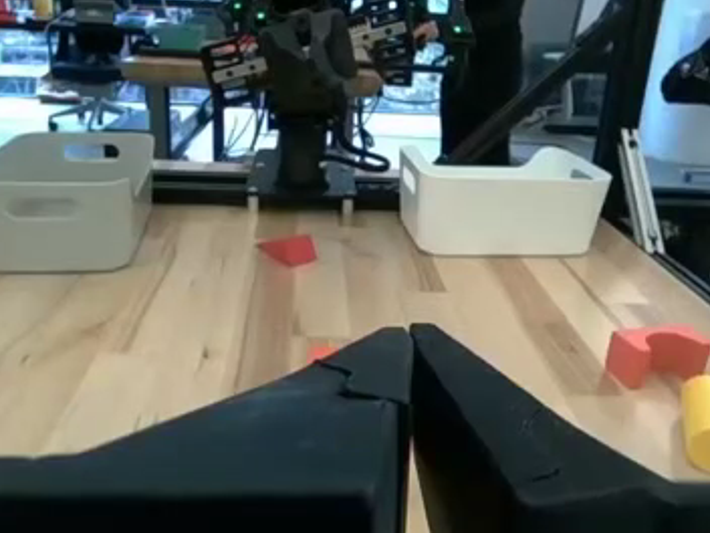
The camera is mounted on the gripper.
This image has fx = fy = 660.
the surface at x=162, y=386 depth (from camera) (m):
0.420
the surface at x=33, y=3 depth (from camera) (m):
3.672
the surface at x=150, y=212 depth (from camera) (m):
0.715
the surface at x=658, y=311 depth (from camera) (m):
0.565
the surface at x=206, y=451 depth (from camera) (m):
0.049
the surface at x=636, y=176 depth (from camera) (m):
0.736
